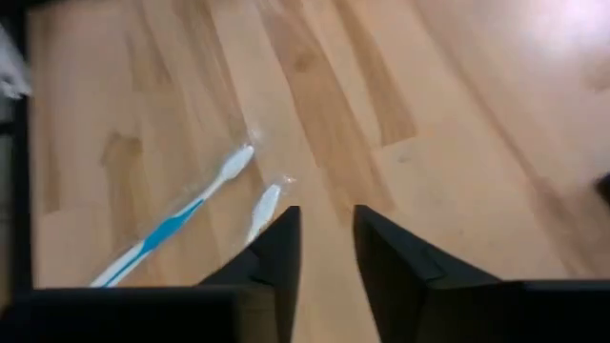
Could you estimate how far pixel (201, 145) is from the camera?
about 25.4 cm
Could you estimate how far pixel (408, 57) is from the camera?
about 26.5 cm
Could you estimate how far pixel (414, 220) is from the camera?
about 21.9 cm
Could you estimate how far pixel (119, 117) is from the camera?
about 27.1 cm
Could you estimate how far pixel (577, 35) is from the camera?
about 25.6 cm
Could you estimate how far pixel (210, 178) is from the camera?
about 24.2 cm
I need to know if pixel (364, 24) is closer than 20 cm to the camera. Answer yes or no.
no
